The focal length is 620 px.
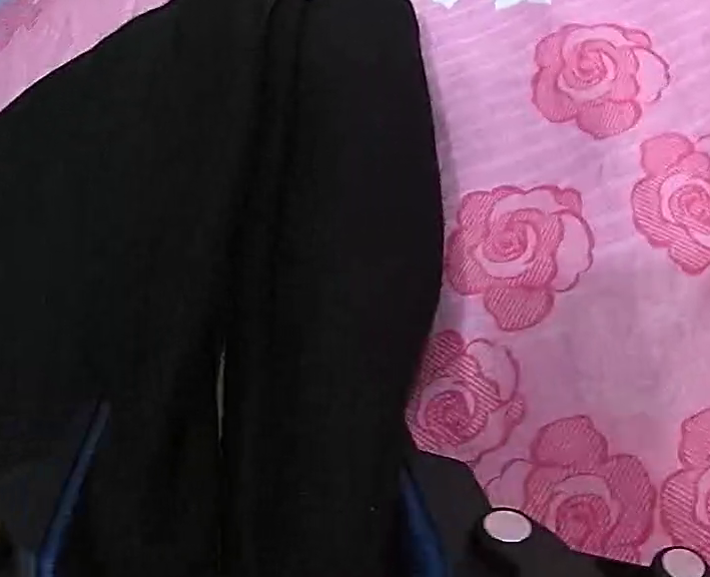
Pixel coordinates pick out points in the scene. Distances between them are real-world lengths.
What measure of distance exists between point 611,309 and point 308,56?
8.8cm

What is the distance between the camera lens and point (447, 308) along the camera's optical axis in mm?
135

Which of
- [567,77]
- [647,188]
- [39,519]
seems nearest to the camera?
[39,519]

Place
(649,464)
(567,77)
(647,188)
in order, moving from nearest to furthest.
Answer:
(649,464) < (647,188) < (567,77)

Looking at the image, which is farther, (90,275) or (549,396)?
(90,275)

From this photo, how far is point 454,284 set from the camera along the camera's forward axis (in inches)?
5.35

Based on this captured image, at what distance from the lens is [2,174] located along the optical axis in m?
0.178

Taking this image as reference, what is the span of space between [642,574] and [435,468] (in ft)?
0.128

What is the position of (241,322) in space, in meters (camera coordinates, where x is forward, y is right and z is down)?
(0.113, -0.021, 0.006)

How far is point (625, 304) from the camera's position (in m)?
0.115

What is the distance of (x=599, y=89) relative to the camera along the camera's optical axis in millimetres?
138

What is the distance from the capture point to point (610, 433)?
0.107 m

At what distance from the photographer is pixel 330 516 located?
0.095m

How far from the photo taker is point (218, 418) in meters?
0.107

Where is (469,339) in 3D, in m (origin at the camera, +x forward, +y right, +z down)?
(0.129, 0.024, 0.011)

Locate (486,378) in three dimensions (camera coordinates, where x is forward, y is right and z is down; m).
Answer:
(0.123, 0.027, 0.018)

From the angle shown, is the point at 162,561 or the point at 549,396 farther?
the point at 549,396

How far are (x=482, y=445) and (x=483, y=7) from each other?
0.403 feet

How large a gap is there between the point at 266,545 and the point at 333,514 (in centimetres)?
1.2

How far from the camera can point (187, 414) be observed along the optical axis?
0.341ft

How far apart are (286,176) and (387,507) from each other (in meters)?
0.068

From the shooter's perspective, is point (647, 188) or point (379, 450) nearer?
point (379, 450)

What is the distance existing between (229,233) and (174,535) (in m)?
0.056
